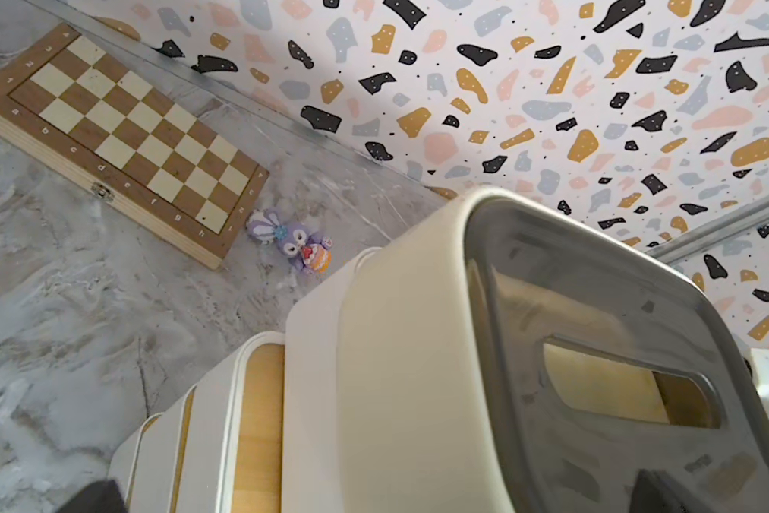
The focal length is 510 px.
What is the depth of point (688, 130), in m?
0.716
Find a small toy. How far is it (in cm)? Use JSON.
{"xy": [303, 246], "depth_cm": 55.4}
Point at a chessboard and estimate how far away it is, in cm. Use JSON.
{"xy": [70, 107], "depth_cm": 46.0}
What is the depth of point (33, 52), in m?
0.462
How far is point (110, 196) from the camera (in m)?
0.461
